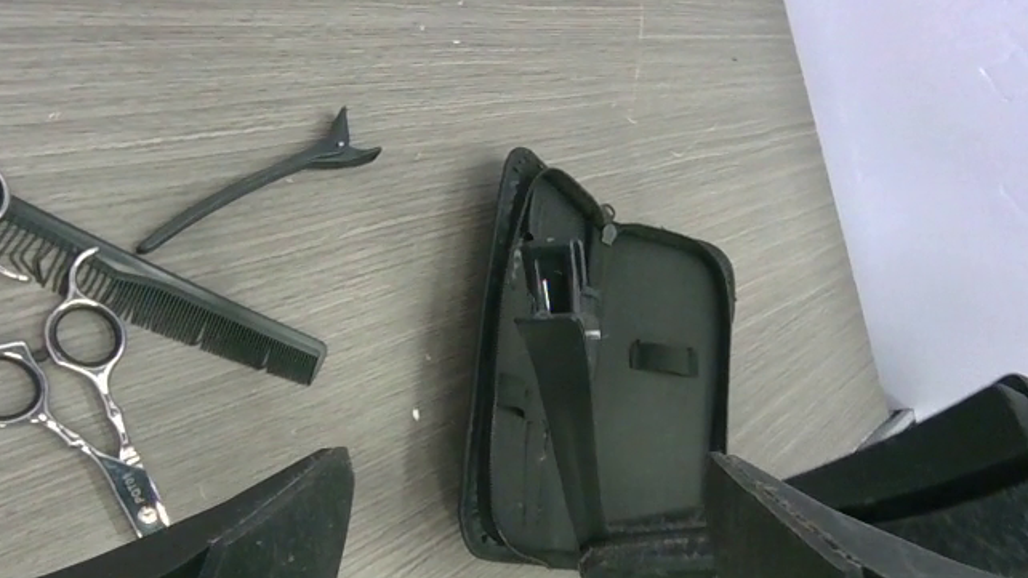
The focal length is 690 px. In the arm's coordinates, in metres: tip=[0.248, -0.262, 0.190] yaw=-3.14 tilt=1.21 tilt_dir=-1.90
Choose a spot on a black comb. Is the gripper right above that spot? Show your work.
Black comb: pixel (36, 244)
Spot straight below the gripper: (243, 495)
Error right in the image ≈ -0.081 m
Error up in the image ≈ 0.084 m
Image right, in the arm's axes = (cos(yaw), sin(yaw)) = (cos(-3.14), sin(-3.14)) = (-1.000, -0.002)
Image up, in the arm's axes = (-sin(yaw), cos(yaw)) = (0.002, -1.000)
Move = error right * image right + error up * image up = -0.081 * (-1.000, -0.002) + 0.084 * (0.002, -1.000) = (0.081, -0.084) m
Goal = tip + move = (0.248, -0.262) + (0.081, -0.084) = (0.329, -0.346) m
Length of the move = sqrt(0.081^2 + (-0.084)^2) = 0.117 m
Lined up (within 0.02 m)? 0.117 >= 0.02, so no
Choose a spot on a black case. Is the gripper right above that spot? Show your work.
Black case: pixel (610, 293)
Spot straight below the gripper: (243, 495)
Error right in the image ≈ 0.203 m
Error up in the image ≈ 0.130 m
Image right, in the arm's axes = (cos(yaw), sin(yaw)) = (cos(-3.14), sin(-3.14)) = (-1.000, -0.002)
Image up, in the arm's axes = (-sin(yaw), cos(yaw)) = (0.002, -1.000)
Move = error right * image right + error up * image up = 0.203 * (-1.000, -0.002) + 0.130 * (0.002, -1.000) = (-0.203, -0.130) m
Goal = tip + move = (0.248, -0.262) + (-0.203, -0.130) = (0.045, -0.392) m
Length of the move = sqrt((-0.203)^2 + (-0.130)^2) = 0.241 m
Lined up (within 0.02 m)? 0.241 >= 0.02, so no
